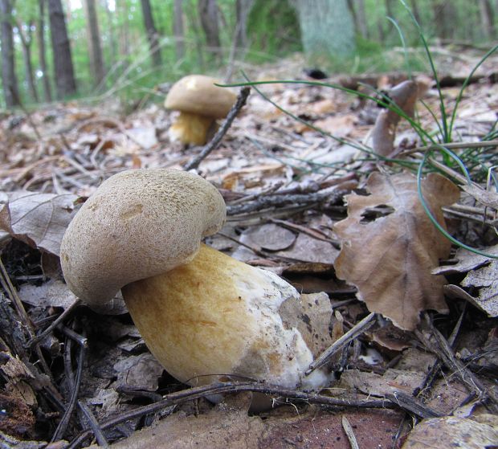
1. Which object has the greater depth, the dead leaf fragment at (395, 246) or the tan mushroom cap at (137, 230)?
The dead leaf fragment
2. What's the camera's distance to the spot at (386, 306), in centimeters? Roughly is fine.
24 centimeters
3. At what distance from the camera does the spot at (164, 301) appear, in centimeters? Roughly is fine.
21 centimeters
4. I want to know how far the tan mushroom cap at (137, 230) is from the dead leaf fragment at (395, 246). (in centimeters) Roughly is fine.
11 centimeters
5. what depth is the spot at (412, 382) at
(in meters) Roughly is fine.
0.21 meters
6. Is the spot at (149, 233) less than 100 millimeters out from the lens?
No
